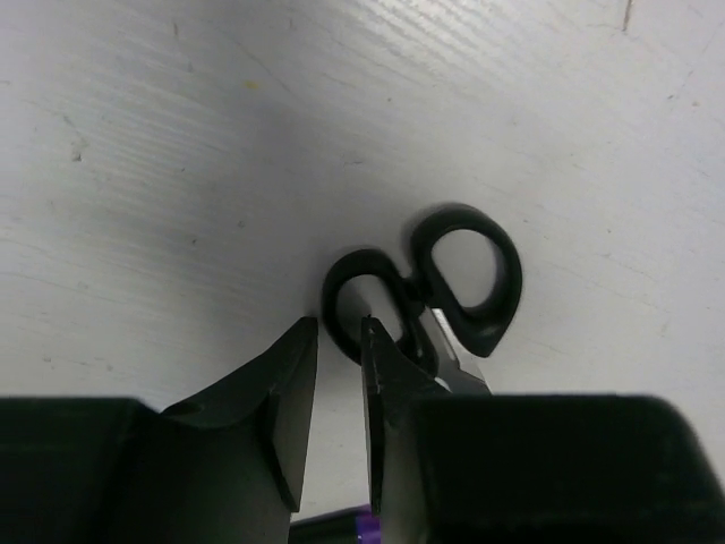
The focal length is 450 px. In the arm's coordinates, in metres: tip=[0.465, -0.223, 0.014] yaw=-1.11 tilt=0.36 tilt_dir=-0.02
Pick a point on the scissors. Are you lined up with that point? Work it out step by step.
Scissors: at (474, 329)
Going straight down, the gripper lands at: (337, 326)
Offset right in the picture: about 0.047 m
Offset up in the picture: about -0.003 m
Picture right, in the arm's axes = (cos(yaw), sin(yaw)) = (cos(-1.11), sin(-1.11)) = (0.445, -0.896)
Picture up, in the arm's axes = (-sin(yaw), cos(yaw)) = (0.896, 0.445)
Move = offset right * picture right + offset up * picture up = 0.047 * (0.445, -0.896) + (-0.003) * (0.896, 0.445) = (0.018, -0.043) m
Target = tip + move = (0.465, -0.223) + (0.018, -0.043) = (0.483, -0.266) m
Distance to move = sqrt(0.018^2 + (-0.043)^2) = 0.047 m
Lined up (within 0.02 m)? 0.047 >= 0.02, so no
